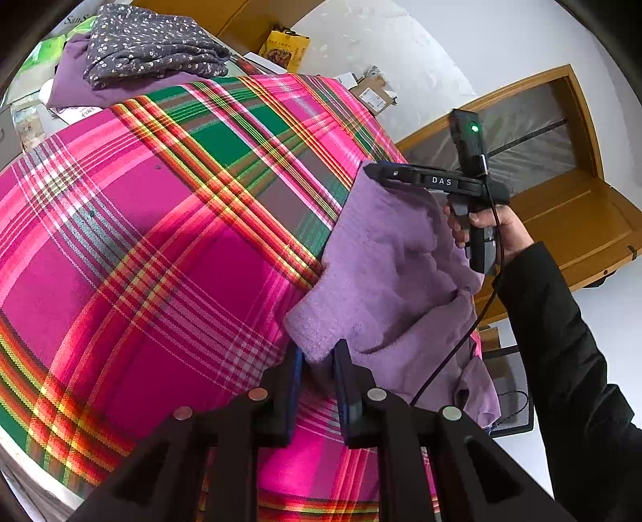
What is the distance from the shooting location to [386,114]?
1035mm

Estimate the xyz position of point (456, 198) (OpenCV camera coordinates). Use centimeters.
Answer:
(16.3, -9.9, 24.8)

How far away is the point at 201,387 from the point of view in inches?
3.30

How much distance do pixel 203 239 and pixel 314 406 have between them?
0.102m

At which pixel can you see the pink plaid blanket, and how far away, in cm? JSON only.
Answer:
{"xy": [161, 241], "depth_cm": 9.0}

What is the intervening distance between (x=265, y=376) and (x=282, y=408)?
21 mm

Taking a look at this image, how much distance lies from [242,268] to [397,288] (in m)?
0.141

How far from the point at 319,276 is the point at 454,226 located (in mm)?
199

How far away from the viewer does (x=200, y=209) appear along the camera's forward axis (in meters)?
0.110

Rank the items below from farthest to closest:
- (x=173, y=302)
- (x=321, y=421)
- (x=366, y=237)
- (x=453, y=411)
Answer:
1. (x=366, y=237)
2. (x=321, y=421)
3. (x=173, y=302)
4. (x=453, y=411)

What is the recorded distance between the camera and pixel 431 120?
3.237 ft

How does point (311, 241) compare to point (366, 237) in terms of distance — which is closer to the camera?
point (311, 241)

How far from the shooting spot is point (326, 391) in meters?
0.126

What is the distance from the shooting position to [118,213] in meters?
0.077

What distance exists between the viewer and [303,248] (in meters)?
0.156

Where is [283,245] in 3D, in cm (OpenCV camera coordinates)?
(-2.1, -2.1, 14.5)

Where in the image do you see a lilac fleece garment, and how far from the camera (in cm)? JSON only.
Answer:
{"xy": [385, 257], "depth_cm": 21.3}

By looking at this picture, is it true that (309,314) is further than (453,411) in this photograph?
Yes

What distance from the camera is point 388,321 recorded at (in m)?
0.185

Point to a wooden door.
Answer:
(562,193)
